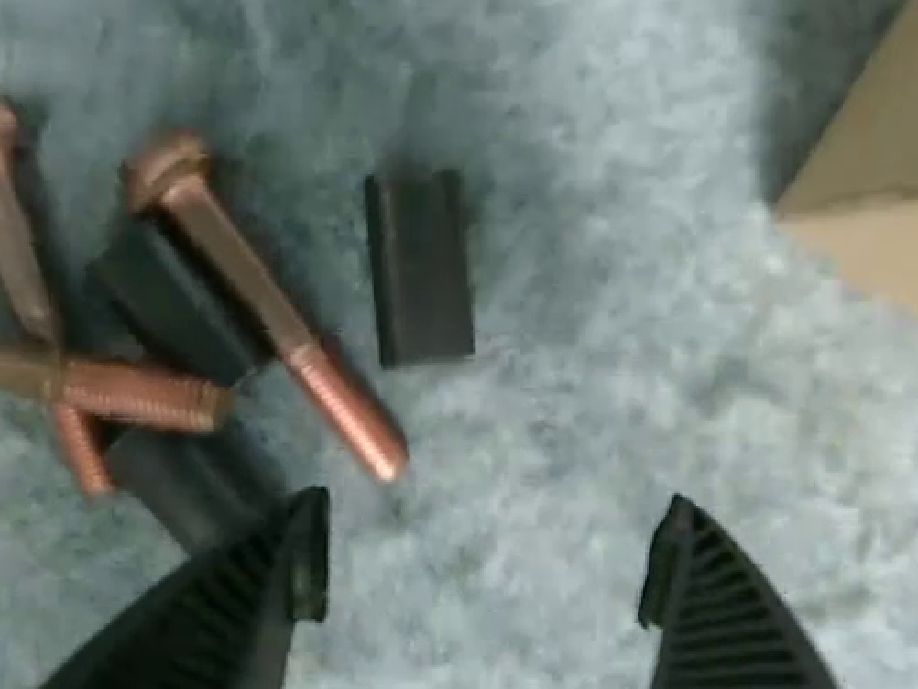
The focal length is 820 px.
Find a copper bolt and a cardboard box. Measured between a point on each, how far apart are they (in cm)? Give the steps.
Copper bolt: pixel (167, 174), depth ≈ 14.3 cm
Cardboard box: pixel (873, 202), depth ≈ 12.4 cm
Gap across the image ≈ 11.1 cm
Depth gap = 14.3 - 12.4 = 1.9 cm
Straight-line distance = √(gap across the image² + depth gap²) = √(11.1² + 1.9²) = 11.3 cm
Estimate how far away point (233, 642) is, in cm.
9.5
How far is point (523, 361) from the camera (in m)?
0.16
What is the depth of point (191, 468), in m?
0.15
